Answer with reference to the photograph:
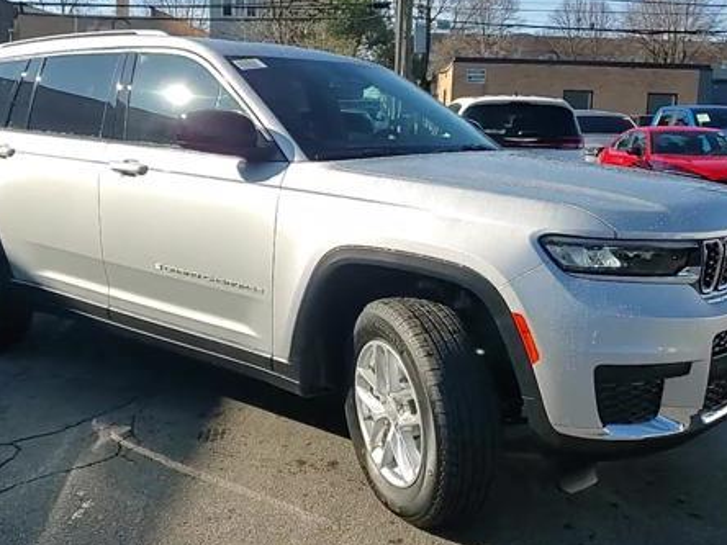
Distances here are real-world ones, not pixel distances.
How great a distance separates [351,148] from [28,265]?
85.1 inches

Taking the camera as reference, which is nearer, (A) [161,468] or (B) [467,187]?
(B) [467,187]

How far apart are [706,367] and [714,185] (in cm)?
96

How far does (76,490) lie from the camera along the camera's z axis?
3359 millimetres

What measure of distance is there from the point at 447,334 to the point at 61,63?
2.92 metres

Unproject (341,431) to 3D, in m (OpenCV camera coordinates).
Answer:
(-0.11, 0.78, 4.08)

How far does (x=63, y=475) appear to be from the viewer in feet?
11.4

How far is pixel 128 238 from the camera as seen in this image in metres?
3.95

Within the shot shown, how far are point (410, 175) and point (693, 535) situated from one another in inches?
67.7

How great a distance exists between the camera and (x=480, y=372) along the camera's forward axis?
2.93 m

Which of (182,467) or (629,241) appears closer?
(629,241)

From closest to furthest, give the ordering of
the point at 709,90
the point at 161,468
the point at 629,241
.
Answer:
the point at 629,241
the point at 161,468
the point at 709,90

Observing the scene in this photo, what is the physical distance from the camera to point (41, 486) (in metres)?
3.38

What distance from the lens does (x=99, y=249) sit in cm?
413

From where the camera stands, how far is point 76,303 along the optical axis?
14.3 feet

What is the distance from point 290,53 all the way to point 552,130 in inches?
275

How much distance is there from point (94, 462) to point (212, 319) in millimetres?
807

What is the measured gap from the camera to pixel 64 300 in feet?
14.6

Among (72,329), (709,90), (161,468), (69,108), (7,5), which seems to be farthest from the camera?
(709,90)

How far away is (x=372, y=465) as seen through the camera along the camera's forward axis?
329cm

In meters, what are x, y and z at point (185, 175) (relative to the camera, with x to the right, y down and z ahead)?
(-0.81, -0.44, 3.68)

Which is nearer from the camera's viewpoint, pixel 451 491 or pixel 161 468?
pixel 451 491

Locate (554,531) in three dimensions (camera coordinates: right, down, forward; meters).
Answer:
(0.72, 0.97, 3.18)
